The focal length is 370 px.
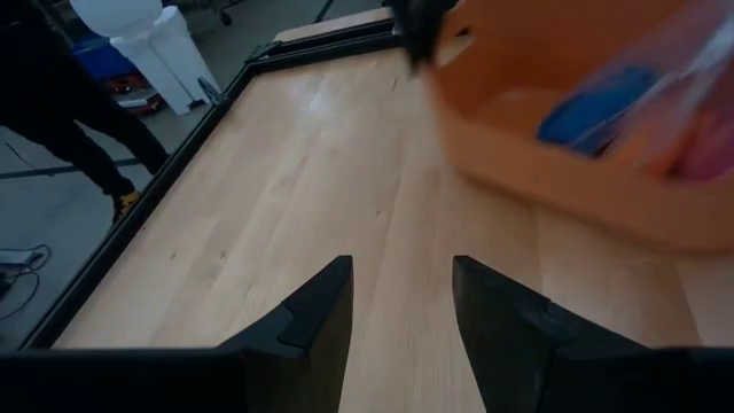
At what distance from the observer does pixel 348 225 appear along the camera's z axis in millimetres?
373

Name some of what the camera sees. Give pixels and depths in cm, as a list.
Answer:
- tray [574, 184]: 27.0 cm

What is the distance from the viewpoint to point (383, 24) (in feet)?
2.073

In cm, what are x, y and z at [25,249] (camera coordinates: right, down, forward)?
(-184.0, 21.3, 196.9)

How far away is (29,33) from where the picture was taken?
4.237 feet

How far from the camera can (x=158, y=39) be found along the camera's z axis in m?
2.202

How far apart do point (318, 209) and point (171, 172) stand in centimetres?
27.0

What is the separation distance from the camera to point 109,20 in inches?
79.96

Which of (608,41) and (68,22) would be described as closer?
(608,41)

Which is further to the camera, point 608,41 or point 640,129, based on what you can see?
point 608,41

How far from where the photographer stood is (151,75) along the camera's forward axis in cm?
236.6

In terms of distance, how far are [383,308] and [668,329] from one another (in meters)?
0.191

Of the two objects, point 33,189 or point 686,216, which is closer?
point 686,216

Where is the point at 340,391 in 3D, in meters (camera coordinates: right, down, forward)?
(-0.007, 0.043, 0.088)

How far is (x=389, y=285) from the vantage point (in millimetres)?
314

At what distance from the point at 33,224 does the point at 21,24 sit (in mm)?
1370

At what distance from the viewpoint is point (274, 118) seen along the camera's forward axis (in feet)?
1.850

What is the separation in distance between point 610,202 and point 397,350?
0.612 ft
